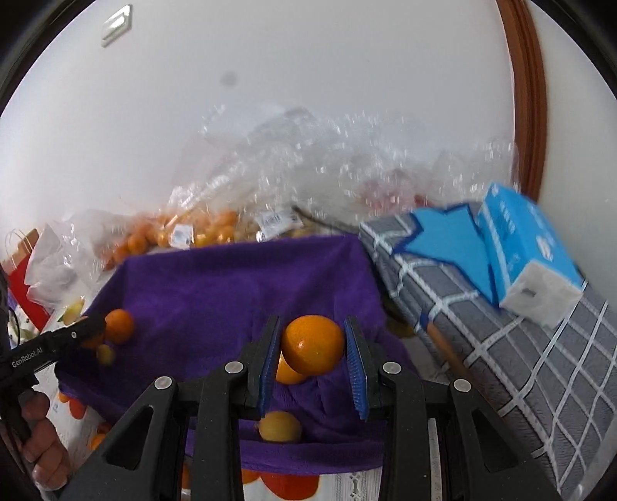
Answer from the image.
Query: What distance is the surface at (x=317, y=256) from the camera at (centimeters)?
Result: 24.4
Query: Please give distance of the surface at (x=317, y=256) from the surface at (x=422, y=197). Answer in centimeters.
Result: 18.4
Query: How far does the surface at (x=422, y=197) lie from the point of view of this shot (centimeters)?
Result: 30.5
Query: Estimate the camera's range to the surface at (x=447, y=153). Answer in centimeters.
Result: 33.8
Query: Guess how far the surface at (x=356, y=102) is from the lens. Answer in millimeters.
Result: 310
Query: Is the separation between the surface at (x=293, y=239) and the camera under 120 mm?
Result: No.
